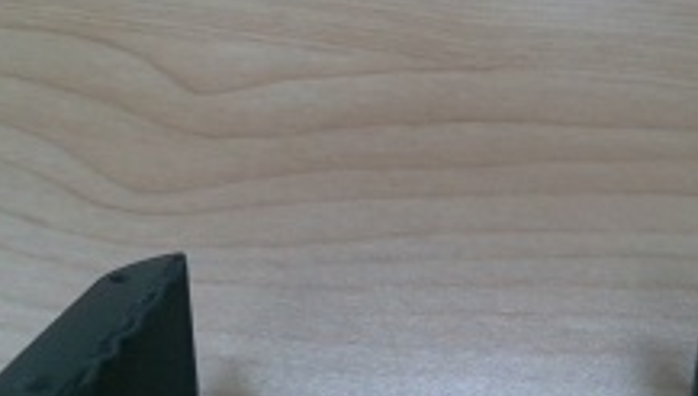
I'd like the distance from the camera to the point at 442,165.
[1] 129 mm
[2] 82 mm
1
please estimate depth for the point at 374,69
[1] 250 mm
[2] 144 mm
2
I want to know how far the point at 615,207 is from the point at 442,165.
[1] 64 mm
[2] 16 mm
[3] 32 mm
3
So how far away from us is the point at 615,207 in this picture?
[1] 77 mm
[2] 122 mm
2
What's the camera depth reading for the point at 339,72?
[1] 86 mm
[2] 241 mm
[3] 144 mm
3
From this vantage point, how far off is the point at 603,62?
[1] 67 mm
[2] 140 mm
2
